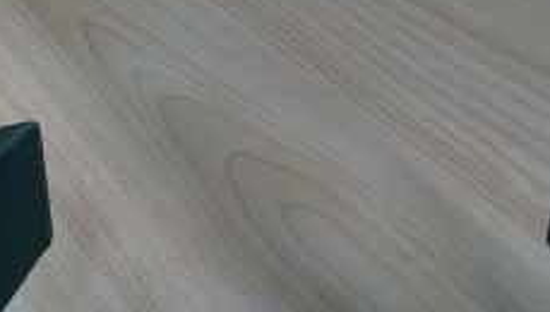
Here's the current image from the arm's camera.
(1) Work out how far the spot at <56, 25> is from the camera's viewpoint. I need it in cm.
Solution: Close to 29.0 cm.
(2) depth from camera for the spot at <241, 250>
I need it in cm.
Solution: Close to 21.8 cm.
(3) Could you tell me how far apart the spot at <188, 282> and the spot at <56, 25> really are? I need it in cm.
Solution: Best guess: 17.5 cm.
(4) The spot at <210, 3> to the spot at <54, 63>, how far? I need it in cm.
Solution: 10.3 cm or so.
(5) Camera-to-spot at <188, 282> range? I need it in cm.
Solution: 20.7 cm.
